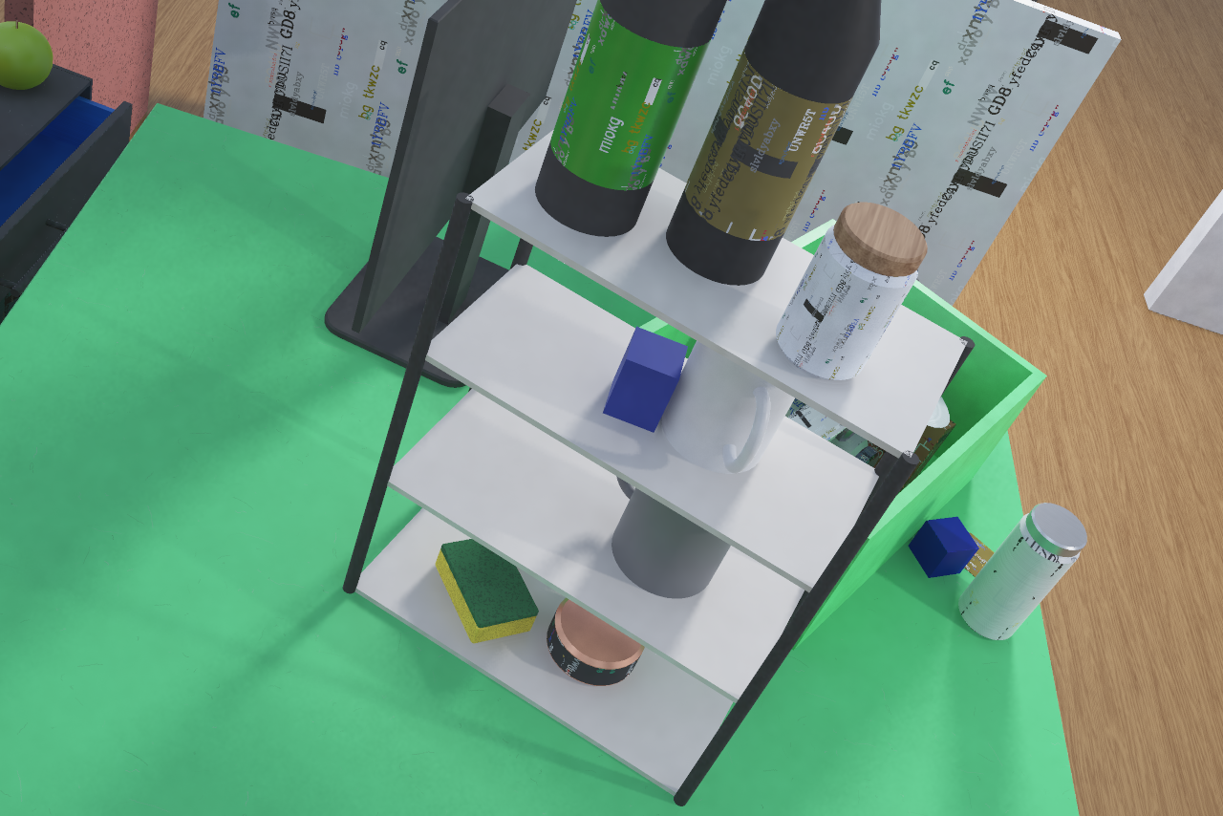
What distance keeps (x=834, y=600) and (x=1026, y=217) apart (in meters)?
2.391

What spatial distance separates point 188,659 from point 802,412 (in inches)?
25.08

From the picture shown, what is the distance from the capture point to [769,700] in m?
1.248

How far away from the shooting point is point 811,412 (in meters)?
1.379

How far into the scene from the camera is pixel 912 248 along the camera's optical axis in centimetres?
83.3

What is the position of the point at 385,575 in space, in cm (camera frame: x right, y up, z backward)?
(-20.2, -15.0, -120.5)

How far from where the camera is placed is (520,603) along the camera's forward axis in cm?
119.2

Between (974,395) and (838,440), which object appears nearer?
(838,440)

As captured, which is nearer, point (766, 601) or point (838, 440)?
point (766, 601)

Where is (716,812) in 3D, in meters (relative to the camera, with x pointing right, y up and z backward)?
(0.089, -0.343, -1.144)

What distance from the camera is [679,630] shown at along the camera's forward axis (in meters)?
1.078

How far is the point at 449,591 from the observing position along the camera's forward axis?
47.54 inches

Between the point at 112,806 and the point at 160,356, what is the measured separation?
48.0cm

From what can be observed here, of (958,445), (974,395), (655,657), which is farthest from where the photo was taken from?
(974,395)

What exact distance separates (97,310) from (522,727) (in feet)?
1.960

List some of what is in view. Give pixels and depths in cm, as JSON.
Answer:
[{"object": "can", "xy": [590, 647], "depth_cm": 117.5}, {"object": "sponge", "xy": [485, 590], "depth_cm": 118.9}]

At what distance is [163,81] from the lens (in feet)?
8.820

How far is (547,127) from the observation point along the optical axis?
73.90 inches
